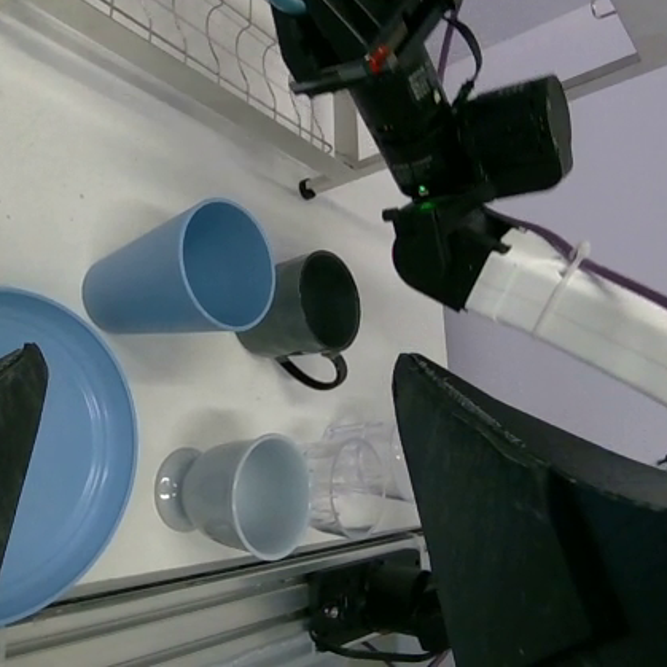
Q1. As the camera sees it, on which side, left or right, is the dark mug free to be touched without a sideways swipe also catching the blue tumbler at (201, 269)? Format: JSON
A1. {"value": "right"}

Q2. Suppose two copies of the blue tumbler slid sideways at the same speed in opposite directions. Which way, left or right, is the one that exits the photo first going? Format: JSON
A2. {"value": "left"}

